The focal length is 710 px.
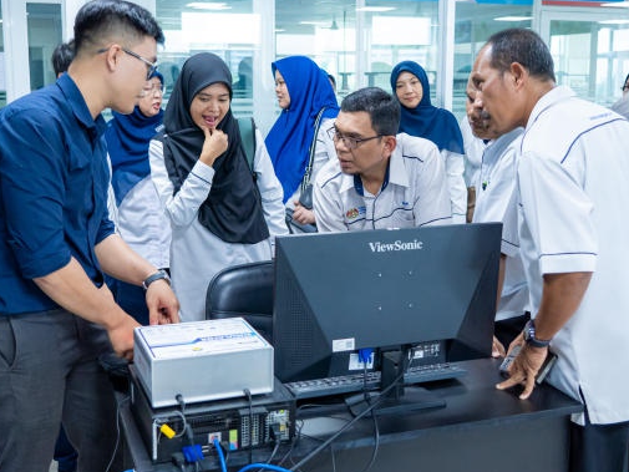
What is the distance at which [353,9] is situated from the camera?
4.70 m

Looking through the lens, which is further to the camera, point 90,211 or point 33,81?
point 33,81

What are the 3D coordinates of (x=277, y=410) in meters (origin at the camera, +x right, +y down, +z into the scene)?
(-0.07, 0.32, 1.33)

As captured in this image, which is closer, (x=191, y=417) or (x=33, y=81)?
(x=191, y=417)

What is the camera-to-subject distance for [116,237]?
1.96 m

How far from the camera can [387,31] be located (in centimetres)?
481

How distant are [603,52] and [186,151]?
424 centimetres

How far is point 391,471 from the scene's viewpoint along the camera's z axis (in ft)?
5.00

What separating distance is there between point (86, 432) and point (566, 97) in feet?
4.66

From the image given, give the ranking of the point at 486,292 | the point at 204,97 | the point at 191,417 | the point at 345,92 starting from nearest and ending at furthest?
the point at 191,417 < the point at 486,292 < the point at 204,97 < the point at 345,92

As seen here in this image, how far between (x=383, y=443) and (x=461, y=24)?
4213 millimetres

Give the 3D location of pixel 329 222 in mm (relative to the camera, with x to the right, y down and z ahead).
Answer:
(51, -47, 2440)

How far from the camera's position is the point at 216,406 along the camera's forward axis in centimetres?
129

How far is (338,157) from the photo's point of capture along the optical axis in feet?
7.64

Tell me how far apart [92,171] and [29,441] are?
0.63 metres

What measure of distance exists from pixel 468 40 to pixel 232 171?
318 cm

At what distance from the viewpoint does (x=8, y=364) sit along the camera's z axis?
1.58m

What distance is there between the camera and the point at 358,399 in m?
1.55

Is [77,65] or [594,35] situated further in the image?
[594,35]

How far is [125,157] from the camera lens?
2908mm

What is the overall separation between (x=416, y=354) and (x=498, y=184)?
54cm

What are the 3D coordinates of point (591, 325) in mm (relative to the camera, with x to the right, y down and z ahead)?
(603, 196, 1569)

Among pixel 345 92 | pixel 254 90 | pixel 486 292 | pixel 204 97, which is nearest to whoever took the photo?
pixel 486 292
